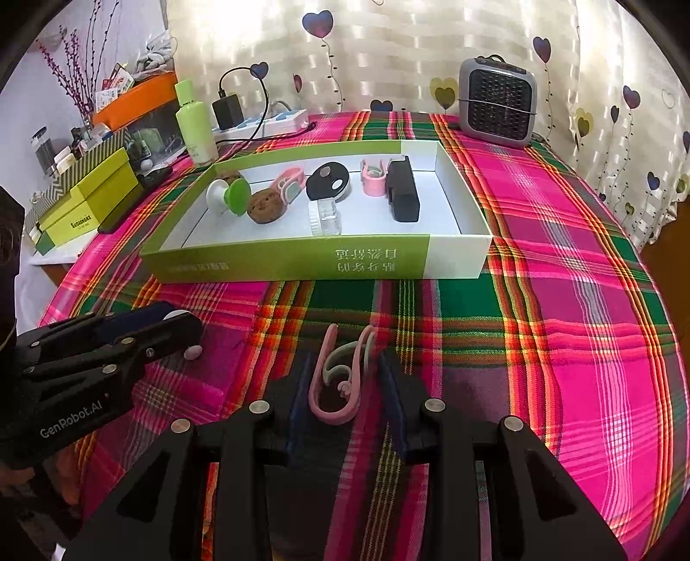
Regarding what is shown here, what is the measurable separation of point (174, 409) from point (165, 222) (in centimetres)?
15.9

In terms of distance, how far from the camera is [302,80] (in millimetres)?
429

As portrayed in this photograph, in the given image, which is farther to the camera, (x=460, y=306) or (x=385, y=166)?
(x=385, y=166)

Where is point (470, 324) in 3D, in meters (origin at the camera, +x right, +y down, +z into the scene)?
(0.070, 0.019, 0.134)

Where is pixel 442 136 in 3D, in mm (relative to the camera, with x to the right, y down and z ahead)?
(146, -226, 325)

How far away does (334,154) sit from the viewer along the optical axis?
0.771 feet

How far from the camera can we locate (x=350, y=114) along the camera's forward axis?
1.420 ft

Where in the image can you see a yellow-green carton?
[86, 197]

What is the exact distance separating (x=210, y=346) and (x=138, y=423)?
7.5 centimetres

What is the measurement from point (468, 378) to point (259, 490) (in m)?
0.106

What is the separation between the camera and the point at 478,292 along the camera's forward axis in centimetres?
14.6

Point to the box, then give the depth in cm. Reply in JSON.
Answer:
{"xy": [302, 262], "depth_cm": 15.4}

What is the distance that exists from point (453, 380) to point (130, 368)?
0.149 metres

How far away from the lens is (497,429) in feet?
0.212

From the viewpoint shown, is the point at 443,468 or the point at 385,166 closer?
the point at 443,468

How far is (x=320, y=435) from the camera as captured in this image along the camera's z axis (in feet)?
0.353

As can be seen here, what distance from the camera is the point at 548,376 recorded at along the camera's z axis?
10.5 centimetres

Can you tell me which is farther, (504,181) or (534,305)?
(504,181)

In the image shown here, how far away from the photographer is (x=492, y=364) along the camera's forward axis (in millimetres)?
117
